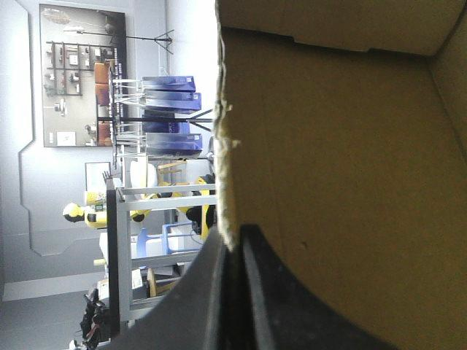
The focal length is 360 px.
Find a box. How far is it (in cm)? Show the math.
Pixel: (151, 83)
Edges: (143, 84), (194, 84)
Size in the image = 194 − 143 = 51 px
True size ≈ 34.8 cm
Distance from the camera = focal length × true size ÷ size in the image = 360 × 34.8 ÷ 51 = 245.6 cm
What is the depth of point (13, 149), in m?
5.323
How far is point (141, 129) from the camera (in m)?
2.473
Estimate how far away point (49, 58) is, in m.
5.572
